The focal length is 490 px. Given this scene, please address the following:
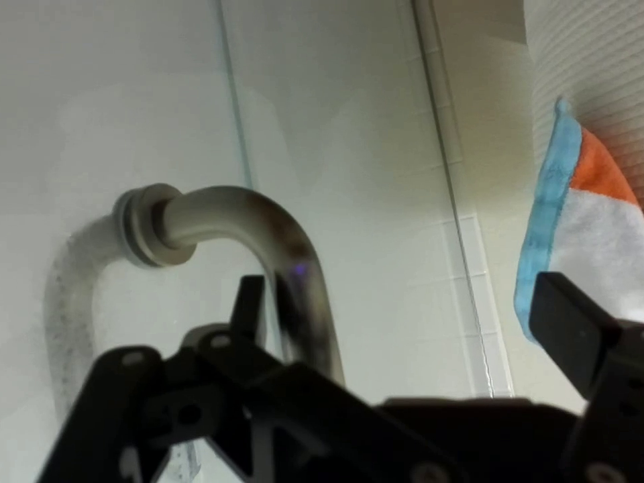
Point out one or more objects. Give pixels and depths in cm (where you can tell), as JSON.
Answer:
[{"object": "handleless fixed panel", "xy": [341, 168]}, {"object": "mount", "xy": [153, 225], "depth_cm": 18.3}]

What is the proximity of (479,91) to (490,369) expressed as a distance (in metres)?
0.53

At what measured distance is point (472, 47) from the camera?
936 mm

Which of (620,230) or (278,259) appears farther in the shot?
(620,230)

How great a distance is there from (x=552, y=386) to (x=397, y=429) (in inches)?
37.64

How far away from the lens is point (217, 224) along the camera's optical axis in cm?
17.3

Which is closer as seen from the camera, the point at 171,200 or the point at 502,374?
the point at 171,200

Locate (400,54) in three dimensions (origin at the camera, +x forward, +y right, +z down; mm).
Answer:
(920, 146, -348)

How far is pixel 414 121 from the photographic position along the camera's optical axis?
3.056ft

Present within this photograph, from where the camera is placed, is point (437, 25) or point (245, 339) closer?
point (245, 339)

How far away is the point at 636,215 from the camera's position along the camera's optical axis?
37.0 centimetres

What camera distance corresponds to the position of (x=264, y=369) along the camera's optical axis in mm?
102

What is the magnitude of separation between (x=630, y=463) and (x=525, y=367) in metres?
0.94

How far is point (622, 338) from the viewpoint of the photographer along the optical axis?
0.12 meters

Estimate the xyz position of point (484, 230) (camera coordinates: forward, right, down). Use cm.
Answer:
(94.1, 30.8, -2.1)

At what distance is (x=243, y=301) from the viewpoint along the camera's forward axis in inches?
5.34

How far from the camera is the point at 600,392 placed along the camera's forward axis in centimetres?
9.1
